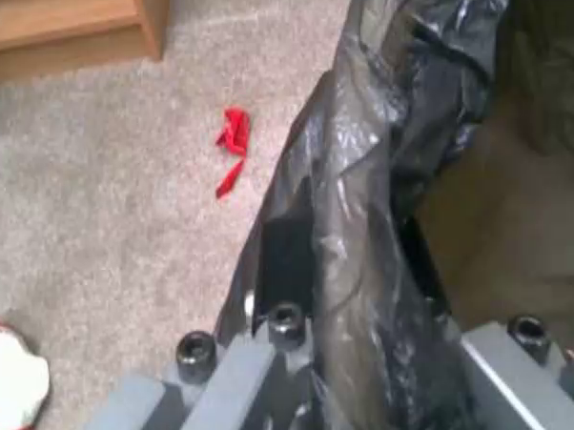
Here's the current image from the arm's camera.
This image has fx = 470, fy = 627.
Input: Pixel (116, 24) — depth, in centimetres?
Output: Roughly 69 centimetres
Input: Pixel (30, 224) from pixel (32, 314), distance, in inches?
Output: Roughly 4 inches
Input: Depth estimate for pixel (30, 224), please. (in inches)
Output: Roughly 22 inches
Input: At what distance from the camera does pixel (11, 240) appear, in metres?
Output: Roughly 0.56 metres
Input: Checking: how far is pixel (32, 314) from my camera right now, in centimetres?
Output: Roughly 51 centimetres
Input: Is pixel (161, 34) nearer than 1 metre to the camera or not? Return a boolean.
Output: True
